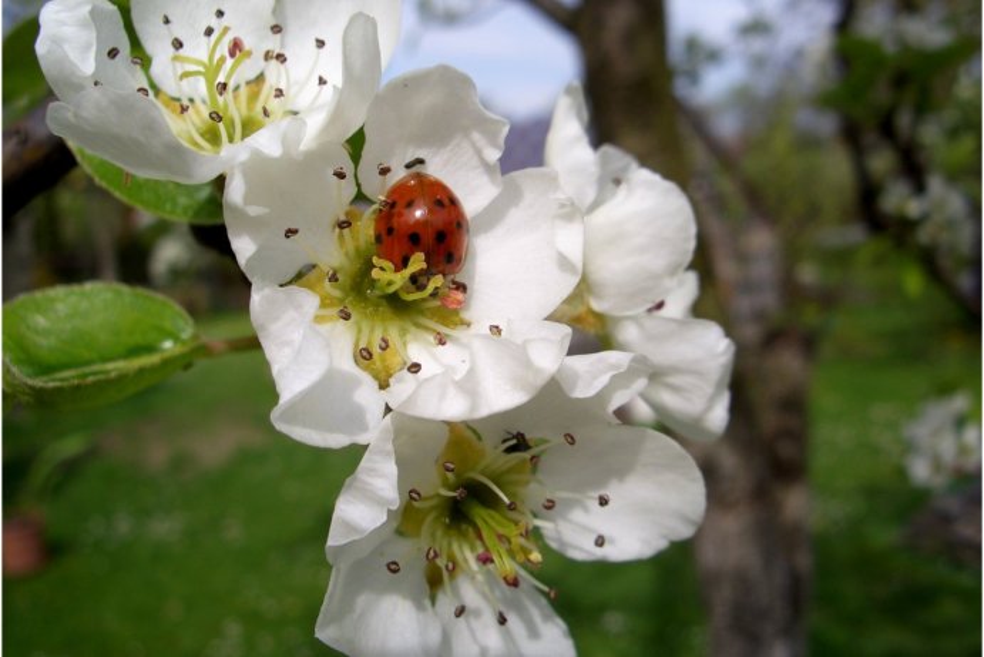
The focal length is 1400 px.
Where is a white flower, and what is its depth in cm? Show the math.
Position in the image: (405, 309)
Endpoints: (274, 421), (504, 121)
Span in the image = √((504 − 274)² + (421 − 121)²) = 378 px
Physical span ≈ 2.3 cm
Depth = focal length × physical span ÷ span in the image = 1400 × 2.3 ÷ 378 = 8.5 cm
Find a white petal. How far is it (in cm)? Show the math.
Position in the image: (480, 369)
Endpoints: (386, 399), (568, 341)
Span in the image = √((568 − 386)² + (399 − 341)²) = 191 px
Physical span ≈ 1.1 cm
Depth = focal length × physical span ÷ span in the image = 1400 × 1.1 ÷ 191 = 8.1 cm
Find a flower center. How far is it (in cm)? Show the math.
Position in the image: (380, 298)
Endpoints: (288, 230), (439, 347)
Span in the image = √((439 − 288)² + (347 − 230)²) = 191 px
Physical span ≈ 1.2 cm
Depth = focal length × physical span ÷ span in the image = 1400 × 1.2 ÷ 191 = 8.8 cm
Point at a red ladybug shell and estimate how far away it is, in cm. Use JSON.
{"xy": [422, 224], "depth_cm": 8.3}
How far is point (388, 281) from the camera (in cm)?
8.7
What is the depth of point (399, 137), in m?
0.08
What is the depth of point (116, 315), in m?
0.09
